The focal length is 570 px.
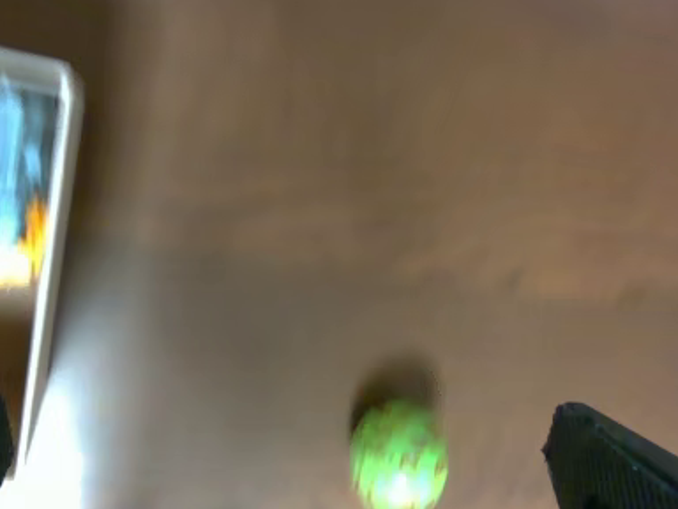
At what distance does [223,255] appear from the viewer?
362 millimetres

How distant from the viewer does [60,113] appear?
255 mm

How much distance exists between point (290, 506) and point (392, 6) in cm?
35.3

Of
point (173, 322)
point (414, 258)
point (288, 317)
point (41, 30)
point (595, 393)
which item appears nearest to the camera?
point (41, 30)

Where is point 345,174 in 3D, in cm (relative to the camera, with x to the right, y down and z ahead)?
(0.3, -5.3, 38.0)

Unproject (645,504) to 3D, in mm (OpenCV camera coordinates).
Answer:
(39, 32, 80)

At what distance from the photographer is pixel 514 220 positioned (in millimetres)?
436

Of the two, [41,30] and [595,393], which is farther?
[595,393]

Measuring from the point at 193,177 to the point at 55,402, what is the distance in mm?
164

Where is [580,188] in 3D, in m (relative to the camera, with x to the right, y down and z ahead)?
(0.180, -0.051, 0.452)

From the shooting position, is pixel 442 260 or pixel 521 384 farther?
pixel 521 384

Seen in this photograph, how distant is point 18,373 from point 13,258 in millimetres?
106

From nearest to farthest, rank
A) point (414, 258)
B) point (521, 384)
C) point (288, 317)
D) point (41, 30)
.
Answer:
point (41, 30), point (288, 317), point (414, 258), point (521, 384)

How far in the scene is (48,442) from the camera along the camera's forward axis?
0.35 m

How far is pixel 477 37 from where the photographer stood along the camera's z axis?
0.39 metres

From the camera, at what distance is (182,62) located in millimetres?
327

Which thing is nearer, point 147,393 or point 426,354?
point 147,393

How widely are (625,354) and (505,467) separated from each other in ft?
0.45

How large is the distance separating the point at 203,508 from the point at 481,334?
0.24 m

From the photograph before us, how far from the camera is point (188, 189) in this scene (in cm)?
34.5

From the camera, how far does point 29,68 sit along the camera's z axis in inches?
9.82

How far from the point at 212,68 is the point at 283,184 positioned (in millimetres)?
84

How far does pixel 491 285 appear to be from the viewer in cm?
44.1
